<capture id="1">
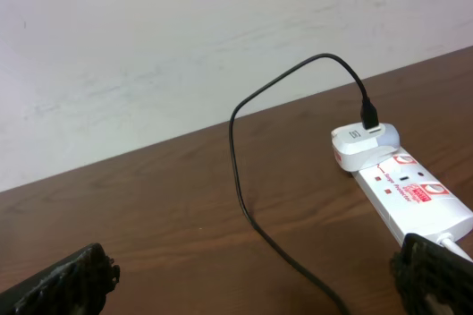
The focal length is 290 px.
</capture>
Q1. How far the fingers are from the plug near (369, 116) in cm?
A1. 28.0

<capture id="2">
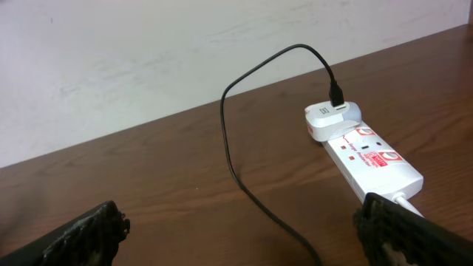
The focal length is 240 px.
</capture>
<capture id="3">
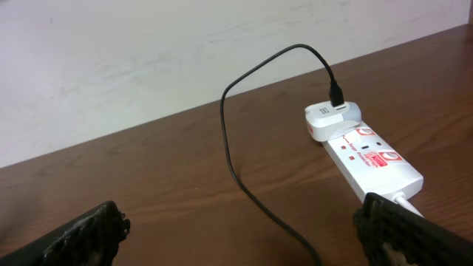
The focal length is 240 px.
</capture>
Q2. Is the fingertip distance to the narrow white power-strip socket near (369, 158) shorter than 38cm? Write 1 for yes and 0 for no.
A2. 1

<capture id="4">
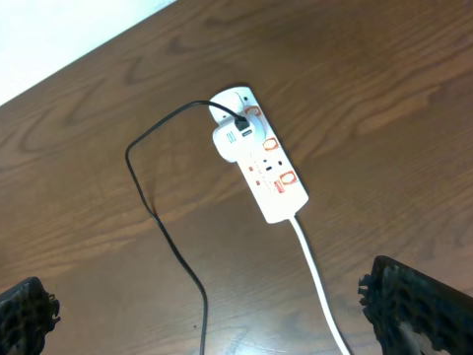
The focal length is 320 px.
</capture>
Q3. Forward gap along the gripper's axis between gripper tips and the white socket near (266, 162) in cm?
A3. 34.5

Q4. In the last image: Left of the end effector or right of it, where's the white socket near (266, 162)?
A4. right

